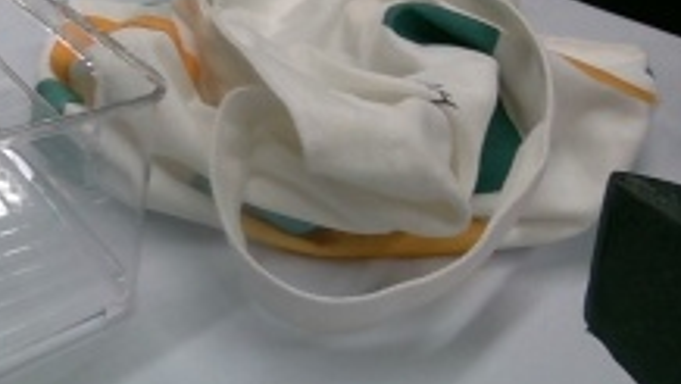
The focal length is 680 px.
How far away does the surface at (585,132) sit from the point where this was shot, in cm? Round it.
29 cm
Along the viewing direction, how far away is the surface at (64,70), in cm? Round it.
23 cm
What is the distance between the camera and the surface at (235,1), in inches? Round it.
11 in
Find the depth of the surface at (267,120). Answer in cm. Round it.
22 cm
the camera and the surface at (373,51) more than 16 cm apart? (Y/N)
Y
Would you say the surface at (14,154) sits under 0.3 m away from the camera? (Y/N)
Y
